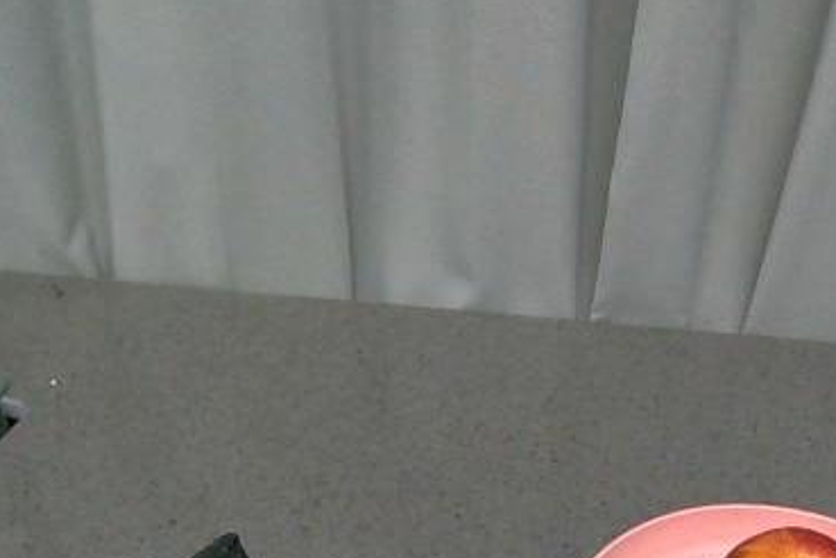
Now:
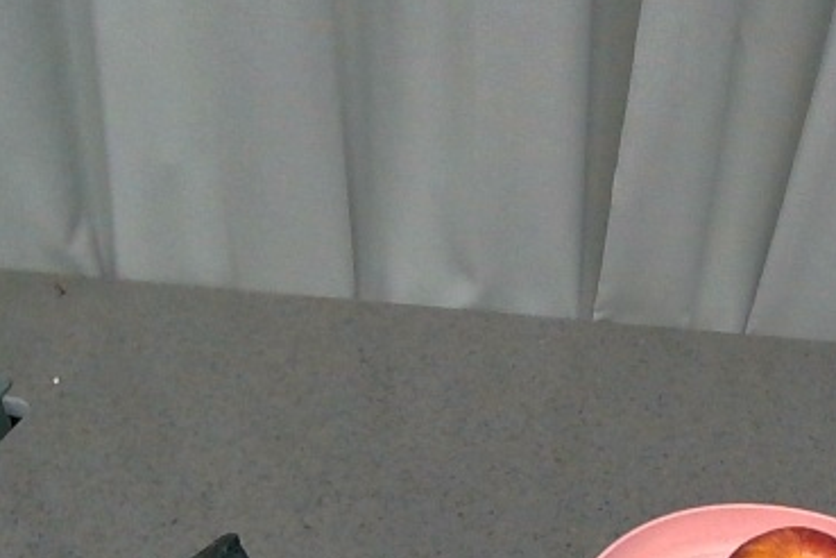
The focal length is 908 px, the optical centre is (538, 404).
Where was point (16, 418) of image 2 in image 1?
[14, 419]
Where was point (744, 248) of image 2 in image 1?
[741, 248]
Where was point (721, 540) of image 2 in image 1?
[718, 541]
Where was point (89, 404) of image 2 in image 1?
[86, 406]
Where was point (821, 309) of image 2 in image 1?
[818, 309]
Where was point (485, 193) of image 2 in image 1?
[482, 194]
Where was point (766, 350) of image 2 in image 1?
[764, 350]
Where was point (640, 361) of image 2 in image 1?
[637, 362]
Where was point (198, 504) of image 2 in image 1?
[195, 505]
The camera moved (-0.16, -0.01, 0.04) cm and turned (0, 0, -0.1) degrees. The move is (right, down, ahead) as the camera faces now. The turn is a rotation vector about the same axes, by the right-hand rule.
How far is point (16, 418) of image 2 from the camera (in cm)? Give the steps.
Same point in image 1: (14, 419)
Lens distortion: small
Corrected for the turn = (14, 419) rotated by (0, 0, 0.1) degrees = (14, 418)
Shift in x = 14 - 16 = -2 px, too small to triangulate
Depth: about 61.2 cm
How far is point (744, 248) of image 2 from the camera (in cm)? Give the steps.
Same point in image 1: (741, 248)
Lens distortion: small
Corrected for the turn = (741, 248) rotated by (0, 0, 0.1) degrees = (741, 248)
Shift in x = 741 - 744 = -3 px, too small to triangulate
Depth: about 71.3 cm
